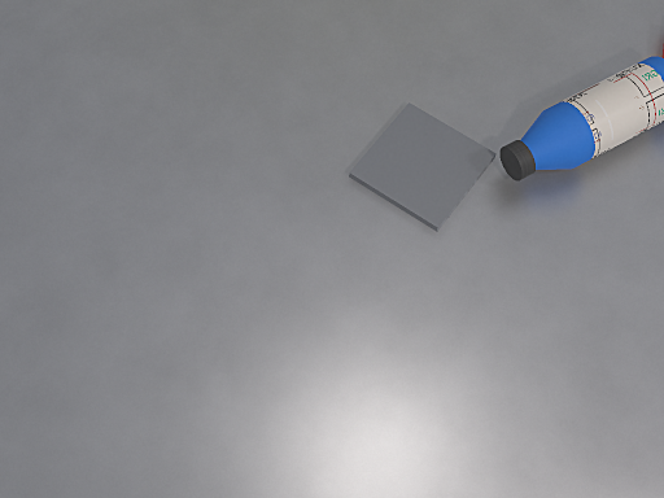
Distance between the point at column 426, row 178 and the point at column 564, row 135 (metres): 0.114m
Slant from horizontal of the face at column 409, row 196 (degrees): 0°
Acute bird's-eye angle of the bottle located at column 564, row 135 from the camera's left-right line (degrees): 30°
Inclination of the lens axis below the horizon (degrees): 62°
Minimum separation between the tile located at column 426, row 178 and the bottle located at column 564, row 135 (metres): 0.013m
